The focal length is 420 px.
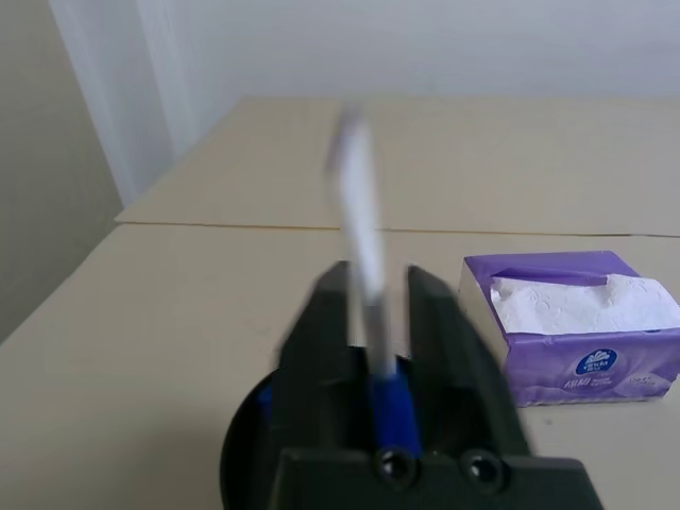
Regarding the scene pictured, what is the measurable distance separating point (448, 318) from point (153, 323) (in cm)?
31.6

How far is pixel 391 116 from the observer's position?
2.485ft

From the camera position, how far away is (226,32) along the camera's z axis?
2.792ft

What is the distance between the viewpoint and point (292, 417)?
75mm

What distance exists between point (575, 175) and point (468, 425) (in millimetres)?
563

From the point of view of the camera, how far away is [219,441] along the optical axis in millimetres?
266

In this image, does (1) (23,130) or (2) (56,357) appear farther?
(1) (23,130)

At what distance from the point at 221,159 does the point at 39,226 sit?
1.350ft

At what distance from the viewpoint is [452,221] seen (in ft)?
1.523

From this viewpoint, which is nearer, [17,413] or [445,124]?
[17,413]

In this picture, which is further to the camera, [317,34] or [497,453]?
[317,34]

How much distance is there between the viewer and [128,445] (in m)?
0.265

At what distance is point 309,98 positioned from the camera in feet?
2.902

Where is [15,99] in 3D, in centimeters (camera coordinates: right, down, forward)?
(-55.3, -27.2, 71.0)

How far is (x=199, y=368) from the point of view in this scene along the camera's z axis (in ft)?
1.033

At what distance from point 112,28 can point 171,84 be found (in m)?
0.145

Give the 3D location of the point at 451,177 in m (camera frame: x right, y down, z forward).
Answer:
(0.147, -0.105, 0.550)
